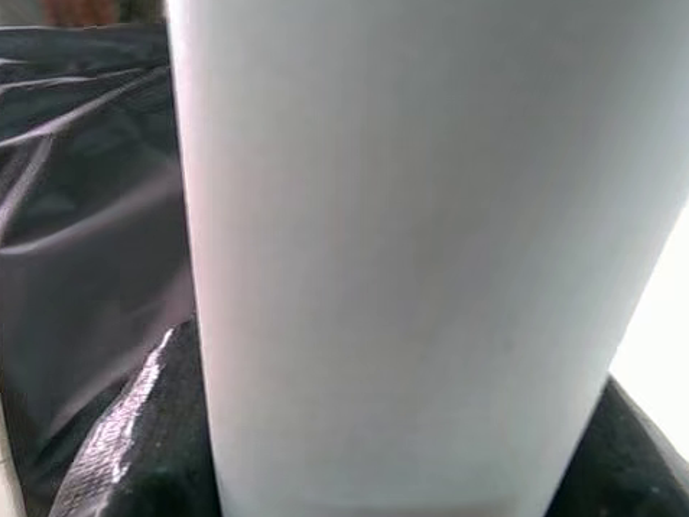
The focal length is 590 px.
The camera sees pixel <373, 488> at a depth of five centimetres.
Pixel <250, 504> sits six centimetres from the camera.
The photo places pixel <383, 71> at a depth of four centimetres.
